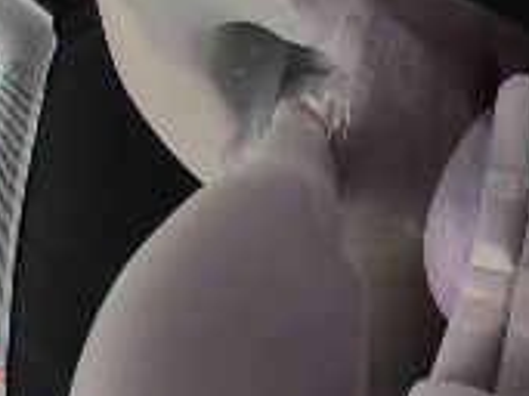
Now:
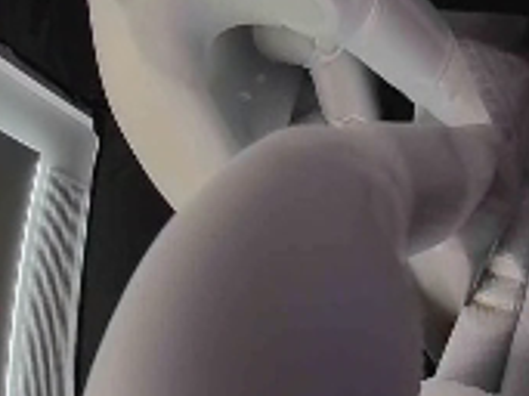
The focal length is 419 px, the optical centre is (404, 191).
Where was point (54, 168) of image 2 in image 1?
[9, 63]
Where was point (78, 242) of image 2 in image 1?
[27, 143]
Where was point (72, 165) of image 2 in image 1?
[28, 62]
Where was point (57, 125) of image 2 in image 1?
[16, 18]
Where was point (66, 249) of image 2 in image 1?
[14, 147]
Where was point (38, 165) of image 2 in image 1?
out of view
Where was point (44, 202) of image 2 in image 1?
out of view
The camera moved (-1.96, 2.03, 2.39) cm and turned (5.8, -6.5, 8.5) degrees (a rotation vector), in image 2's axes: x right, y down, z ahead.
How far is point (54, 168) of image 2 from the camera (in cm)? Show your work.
Same point in image 1: (9, 63)
Lens distortion: too large to triangulate
Depth ≈ 116.8 cm
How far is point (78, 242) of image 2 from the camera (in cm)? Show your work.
Same point in image 1: (27, 143)
Lens distortion: too large to triangulate
Depth ≈ 119.0 cm
